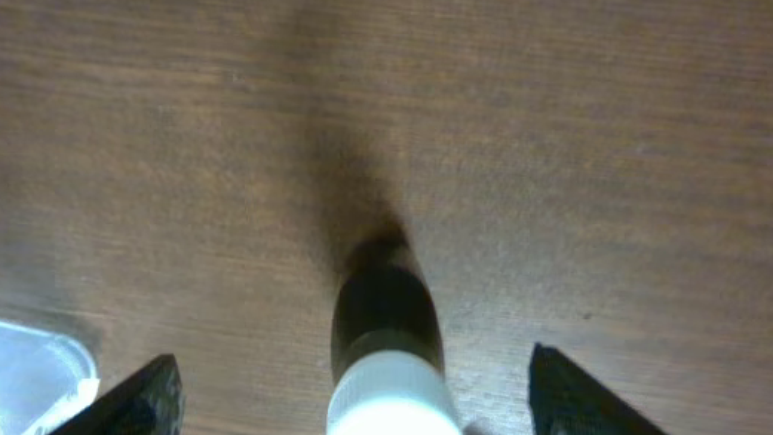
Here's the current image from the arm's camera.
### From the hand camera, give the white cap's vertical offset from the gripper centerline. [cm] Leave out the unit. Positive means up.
-1.6

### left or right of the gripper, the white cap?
right

